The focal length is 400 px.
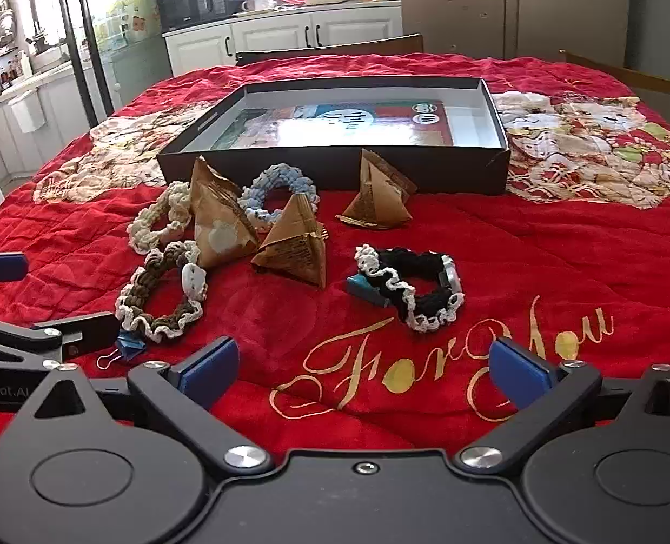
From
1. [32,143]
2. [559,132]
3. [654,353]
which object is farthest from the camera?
[32,143]

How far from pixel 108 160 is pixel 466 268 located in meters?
0.47

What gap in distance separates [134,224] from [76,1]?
6.364 feet

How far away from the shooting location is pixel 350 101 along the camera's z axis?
0.48 metres

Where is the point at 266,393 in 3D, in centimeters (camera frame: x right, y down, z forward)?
(-3.5, 6.2, 19.8)

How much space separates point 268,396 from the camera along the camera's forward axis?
0.20 meters

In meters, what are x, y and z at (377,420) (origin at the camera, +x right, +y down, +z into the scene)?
(0.019, 0.069, 0.178)

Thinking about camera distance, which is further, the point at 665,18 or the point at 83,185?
the point at 665,18

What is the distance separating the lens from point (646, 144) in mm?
348

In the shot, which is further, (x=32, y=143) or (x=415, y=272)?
(x=32, y=143)

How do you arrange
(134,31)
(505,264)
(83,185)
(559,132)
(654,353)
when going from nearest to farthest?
(654,353) < (505,264) < (559,132) < (83,185) < (134,31)

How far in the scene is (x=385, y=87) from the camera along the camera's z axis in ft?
1.53

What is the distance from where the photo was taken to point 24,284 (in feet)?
0.95

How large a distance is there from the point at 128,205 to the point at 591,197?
43.0cm

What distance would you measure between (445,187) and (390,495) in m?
0.29

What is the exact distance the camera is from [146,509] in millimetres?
43

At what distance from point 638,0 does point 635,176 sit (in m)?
1.43

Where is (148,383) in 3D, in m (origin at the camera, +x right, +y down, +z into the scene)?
(-0.040, 0.025, 0.079)

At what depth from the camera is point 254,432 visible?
0.18 m

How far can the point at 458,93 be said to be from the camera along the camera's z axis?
1.468ft

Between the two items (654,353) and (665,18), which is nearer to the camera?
(654,353)

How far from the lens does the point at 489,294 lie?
22.6 centimetres

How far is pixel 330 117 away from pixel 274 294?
284mm
